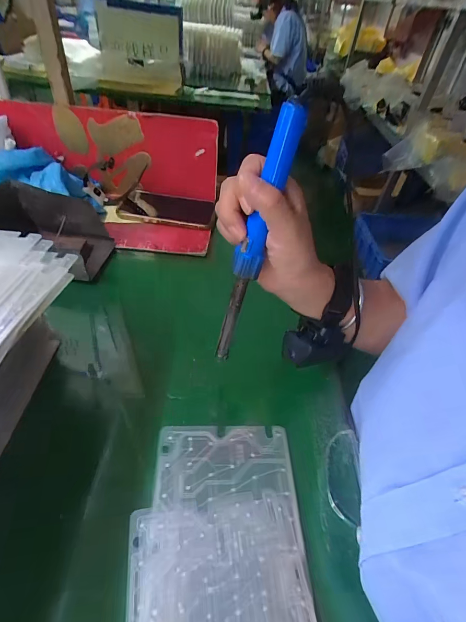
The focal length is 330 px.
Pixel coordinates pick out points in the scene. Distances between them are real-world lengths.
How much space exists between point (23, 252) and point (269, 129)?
1298mm

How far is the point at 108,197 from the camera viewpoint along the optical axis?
0.616 m

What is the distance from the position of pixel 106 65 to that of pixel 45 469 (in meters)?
1.227

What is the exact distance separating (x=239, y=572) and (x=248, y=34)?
6.375ft

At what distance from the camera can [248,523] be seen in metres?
0.261

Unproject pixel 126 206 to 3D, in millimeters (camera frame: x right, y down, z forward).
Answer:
(-195, -191, 596)

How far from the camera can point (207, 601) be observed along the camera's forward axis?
0.742 ft

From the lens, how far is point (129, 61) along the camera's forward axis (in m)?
1.053

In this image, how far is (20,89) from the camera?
101.4 centimetres

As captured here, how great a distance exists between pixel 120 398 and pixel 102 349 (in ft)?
0.254

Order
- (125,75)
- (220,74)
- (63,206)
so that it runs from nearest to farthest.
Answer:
1. (63,206)
2. (125,75)
3. (220,74)

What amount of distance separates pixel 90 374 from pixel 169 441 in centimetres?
22.5

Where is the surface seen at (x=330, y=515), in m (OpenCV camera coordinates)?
(0.081, 0.169, 0.272)

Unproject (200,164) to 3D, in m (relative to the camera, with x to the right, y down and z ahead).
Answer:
(-0.060, -0.268, 0.601)

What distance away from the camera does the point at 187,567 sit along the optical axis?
0.781 ft

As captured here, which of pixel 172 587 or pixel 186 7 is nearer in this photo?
pixel 172 587

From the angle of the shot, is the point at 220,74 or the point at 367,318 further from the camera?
the point at 220,74

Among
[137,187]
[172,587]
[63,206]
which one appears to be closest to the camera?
[172,587]

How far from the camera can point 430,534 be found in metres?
0.180

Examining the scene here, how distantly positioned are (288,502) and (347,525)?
0.164 feet

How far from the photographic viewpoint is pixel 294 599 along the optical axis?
0.230m

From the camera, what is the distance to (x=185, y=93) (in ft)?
4.169

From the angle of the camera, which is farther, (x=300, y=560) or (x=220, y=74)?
(x=220, y=74)
